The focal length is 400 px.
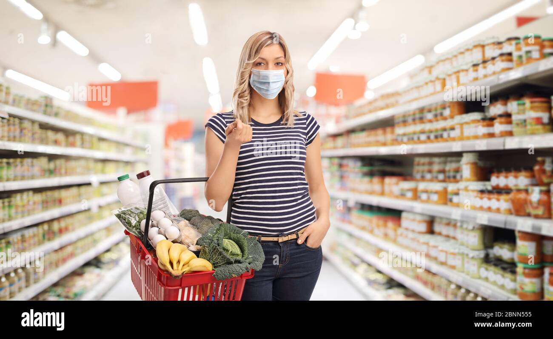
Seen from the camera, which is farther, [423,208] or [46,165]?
[46,165]

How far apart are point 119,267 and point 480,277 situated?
422 cm

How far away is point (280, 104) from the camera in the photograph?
1440mm

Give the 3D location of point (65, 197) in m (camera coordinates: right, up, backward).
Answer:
(-2.02, -0.27, -3.84)

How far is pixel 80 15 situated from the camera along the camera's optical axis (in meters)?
6.52

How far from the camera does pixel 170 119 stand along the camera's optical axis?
1602cm

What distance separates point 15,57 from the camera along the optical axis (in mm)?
8930

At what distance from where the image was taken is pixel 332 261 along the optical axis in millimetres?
5398

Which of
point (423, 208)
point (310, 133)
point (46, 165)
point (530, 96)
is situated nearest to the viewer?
point (310, 133)

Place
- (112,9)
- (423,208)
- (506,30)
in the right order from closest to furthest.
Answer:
(423,208) < (112,9) < (506,30)

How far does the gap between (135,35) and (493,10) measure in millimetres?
6214

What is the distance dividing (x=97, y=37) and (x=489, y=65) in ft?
24.1

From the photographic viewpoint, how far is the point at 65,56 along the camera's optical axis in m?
8.86

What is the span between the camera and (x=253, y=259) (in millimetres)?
1018

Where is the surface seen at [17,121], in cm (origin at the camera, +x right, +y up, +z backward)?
(-187, 35, -290)

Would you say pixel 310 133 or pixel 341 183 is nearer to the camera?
pixel 310 133

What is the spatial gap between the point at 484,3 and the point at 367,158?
11.7ft

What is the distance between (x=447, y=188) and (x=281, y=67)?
2.01 m

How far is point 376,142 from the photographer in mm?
3902

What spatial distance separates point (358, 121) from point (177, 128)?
8.78m

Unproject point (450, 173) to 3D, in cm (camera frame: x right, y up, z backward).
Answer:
(126, -3, -290)

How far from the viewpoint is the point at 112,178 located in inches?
212

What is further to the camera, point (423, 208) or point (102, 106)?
point (102, 106)
